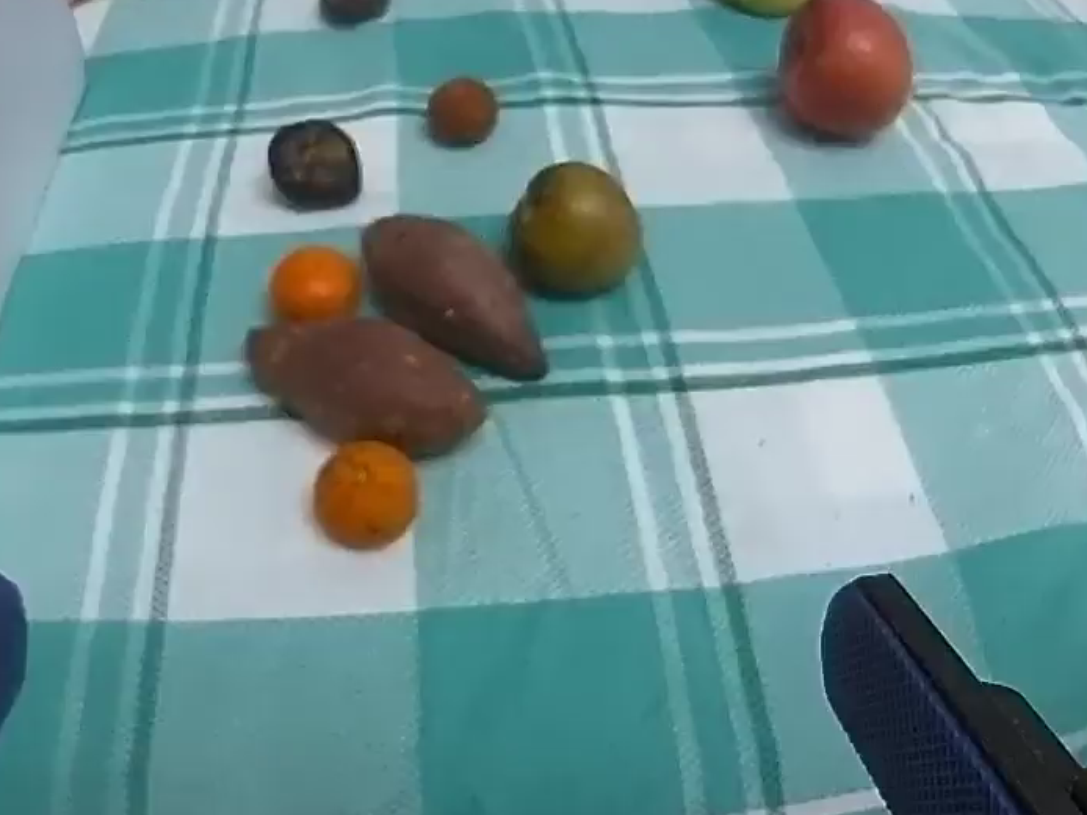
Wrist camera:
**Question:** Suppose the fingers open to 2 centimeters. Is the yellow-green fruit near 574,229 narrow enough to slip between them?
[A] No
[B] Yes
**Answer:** [A]

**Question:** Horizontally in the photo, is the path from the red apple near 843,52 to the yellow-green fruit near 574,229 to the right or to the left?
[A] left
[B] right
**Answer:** [A]

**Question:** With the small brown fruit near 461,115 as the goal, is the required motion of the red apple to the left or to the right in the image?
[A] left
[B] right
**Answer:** [A]

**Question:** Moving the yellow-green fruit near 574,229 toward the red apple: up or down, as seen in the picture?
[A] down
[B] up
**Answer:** [B]

